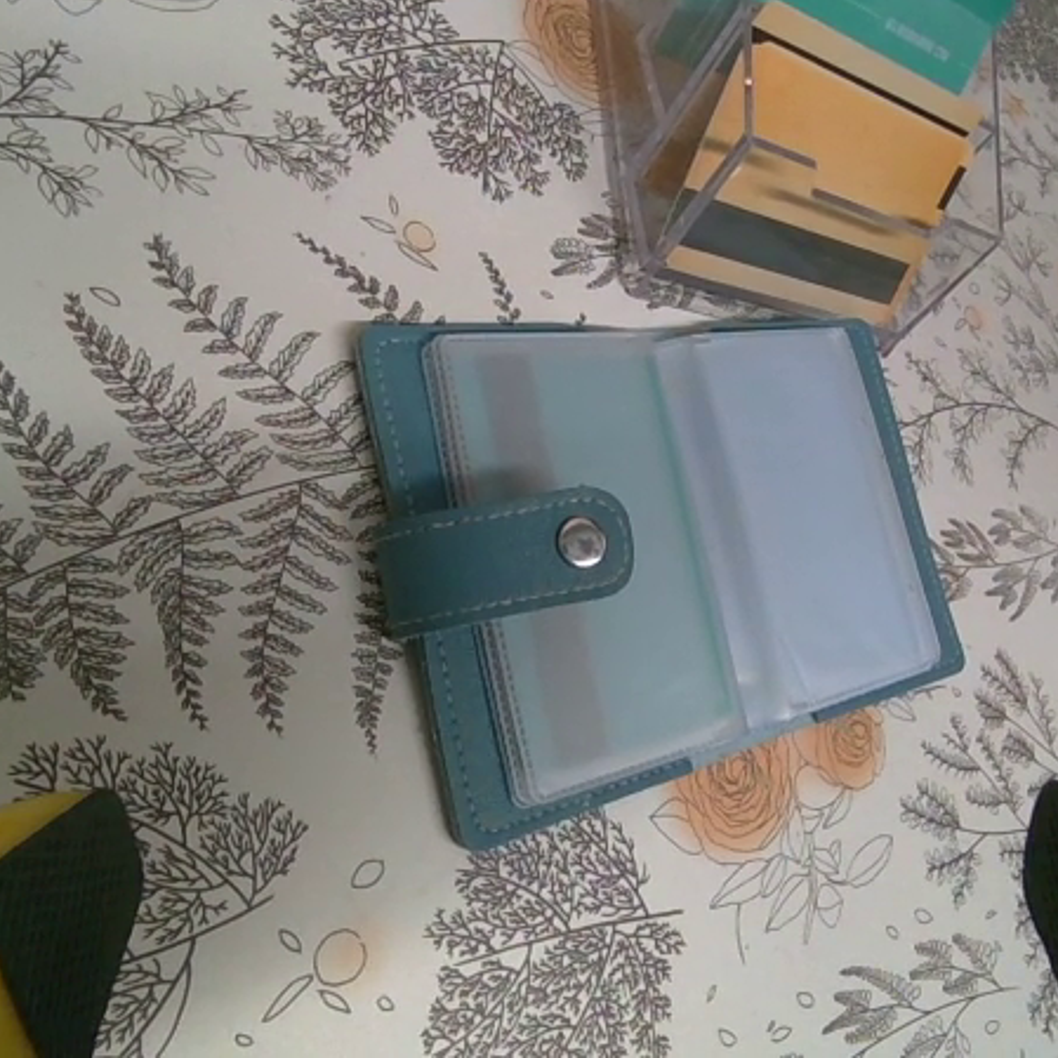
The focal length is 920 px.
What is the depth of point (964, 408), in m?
0.310
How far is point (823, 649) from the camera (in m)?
0.222
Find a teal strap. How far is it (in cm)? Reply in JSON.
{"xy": [455, 564], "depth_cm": 16.6}
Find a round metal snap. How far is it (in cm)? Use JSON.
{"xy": [583, 540], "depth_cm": 17.3}
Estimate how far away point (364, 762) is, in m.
0.166
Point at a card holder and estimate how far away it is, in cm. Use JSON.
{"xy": [759, 597], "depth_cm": 21.6}
